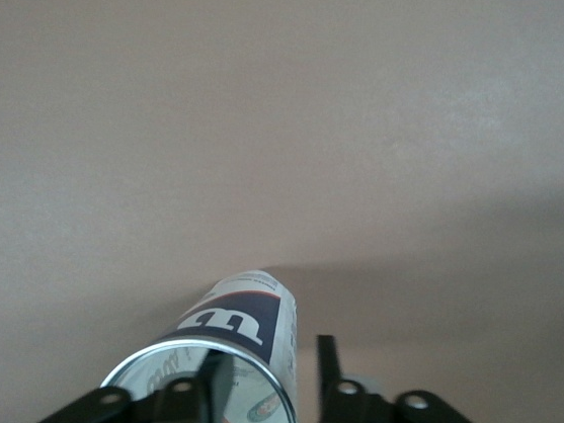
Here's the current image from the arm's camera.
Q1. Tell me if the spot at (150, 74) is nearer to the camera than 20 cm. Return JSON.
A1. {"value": false}

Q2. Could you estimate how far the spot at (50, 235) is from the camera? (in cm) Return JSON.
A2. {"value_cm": 34.8}

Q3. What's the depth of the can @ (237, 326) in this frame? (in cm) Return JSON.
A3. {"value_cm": 15.7}

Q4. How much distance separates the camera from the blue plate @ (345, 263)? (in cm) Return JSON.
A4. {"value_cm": null}

